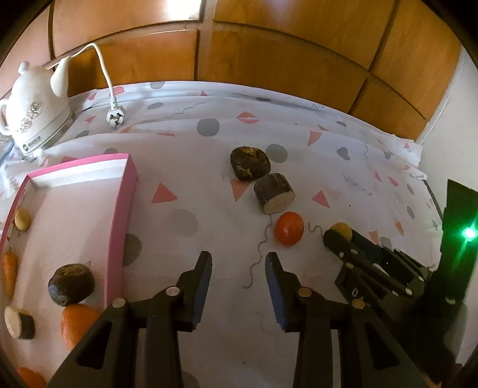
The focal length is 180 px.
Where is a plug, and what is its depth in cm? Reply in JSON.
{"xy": [115, 116], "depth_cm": 21.6}
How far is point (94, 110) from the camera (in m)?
0.249
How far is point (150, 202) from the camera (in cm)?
16.1
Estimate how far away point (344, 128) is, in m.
0.331
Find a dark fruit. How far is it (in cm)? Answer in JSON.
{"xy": [249, 162], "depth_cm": 19.1}
